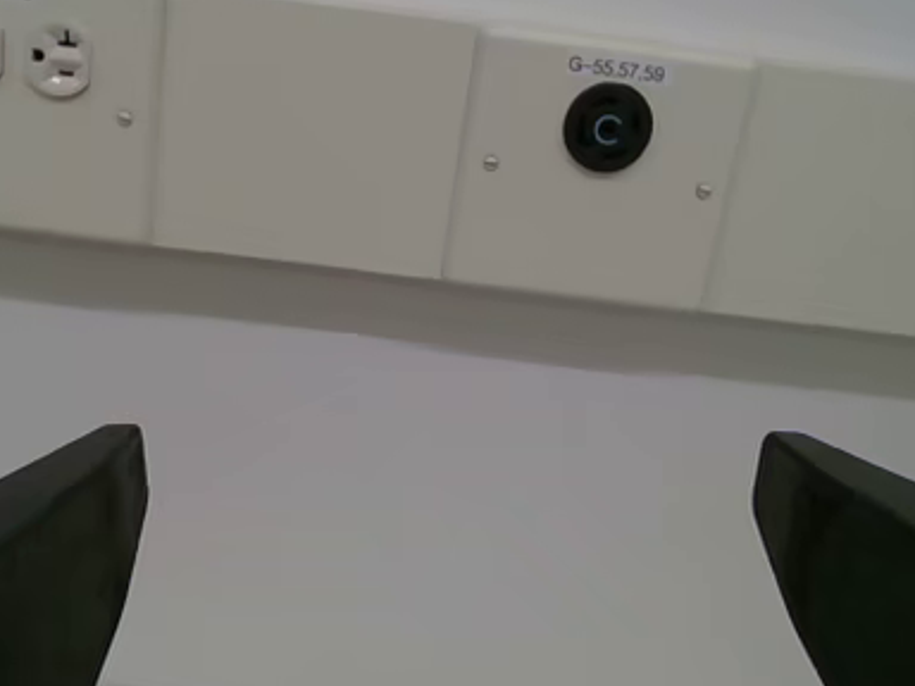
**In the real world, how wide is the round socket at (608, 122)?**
4.2 cm

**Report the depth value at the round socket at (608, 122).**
43.0 cm

